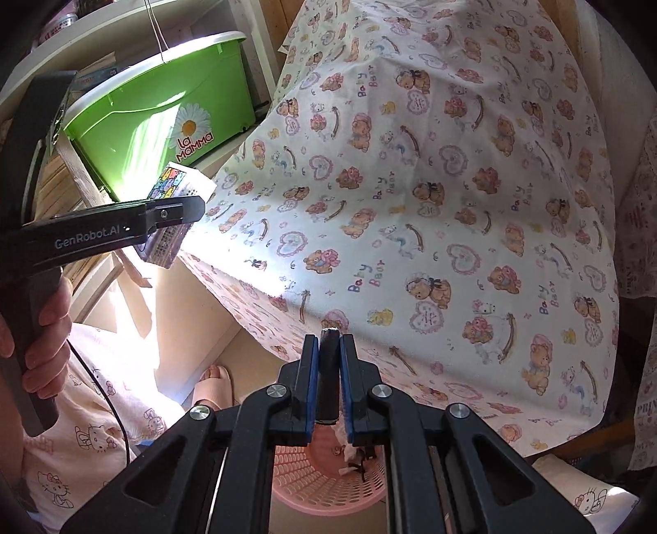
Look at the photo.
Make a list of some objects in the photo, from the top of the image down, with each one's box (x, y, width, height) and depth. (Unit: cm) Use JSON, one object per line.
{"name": "pink slipper", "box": [193, 364, 40, 46], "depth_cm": 54.6}
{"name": "pink plastic basket", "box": [272, 425, 114, 91], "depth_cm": 35.7}

